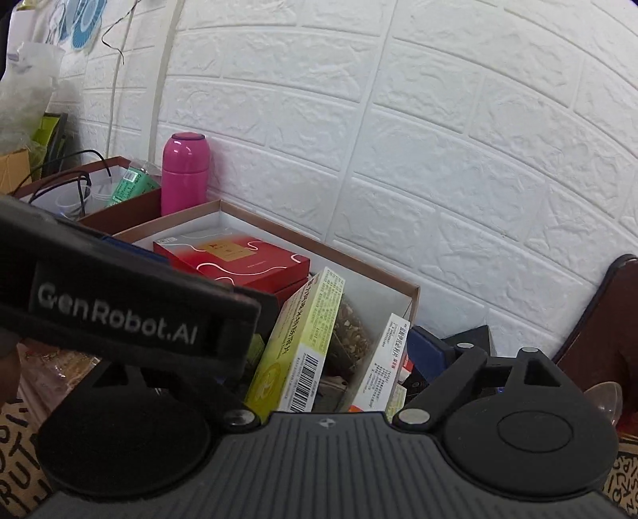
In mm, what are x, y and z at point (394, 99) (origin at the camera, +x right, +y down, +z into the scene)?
(67, -157, 263)

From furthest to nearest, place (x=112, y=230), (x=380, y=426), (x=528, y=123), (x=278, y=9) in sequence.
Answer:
(x=112, y=230)
(x=278, y=9)
(x=528, y=123)
(x=380, y=426)

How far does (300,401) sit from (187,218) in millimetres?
252

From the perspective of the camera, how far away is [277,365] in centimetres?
17.9

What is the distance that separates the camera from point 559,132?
20.7cm

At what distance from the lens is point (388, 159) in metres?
0.289

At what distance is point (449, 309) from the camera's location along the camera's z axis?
0.320 m

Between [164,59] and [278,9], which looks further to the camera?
[164,59]

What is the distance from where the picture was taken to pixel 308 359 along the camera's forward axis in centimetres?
17.0

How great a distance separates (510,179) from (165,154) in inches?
15.46

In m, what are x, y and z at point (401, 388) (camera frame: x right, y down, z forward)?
(0.067, 0.117, 0.244)

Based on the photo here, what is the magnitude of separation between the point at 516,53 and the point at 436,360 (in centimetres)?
29.1

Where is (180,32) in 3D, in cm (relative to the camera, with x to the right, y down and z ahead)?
(-22.3, -34.1, 31.6)

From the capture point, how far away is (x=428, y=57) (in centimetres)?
23.3

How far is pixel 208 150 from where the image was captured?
0.338m

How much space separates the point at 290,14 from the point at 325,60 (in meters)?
0.082

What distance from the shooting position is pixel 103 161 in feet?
1.309

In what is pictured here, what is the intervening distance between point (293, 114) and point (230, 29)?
0.536ft

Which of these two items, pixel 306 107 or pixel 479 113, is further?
pixel 306 107

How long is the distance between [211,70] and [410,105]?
0.872ft

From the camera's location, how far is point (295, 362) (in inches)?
6.44

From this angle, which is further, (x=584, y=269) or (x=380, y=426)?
(x=584, y=269)

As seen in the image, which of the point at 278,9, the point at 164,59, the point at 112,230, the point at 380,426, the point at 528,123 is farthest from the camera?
the point at 164,59
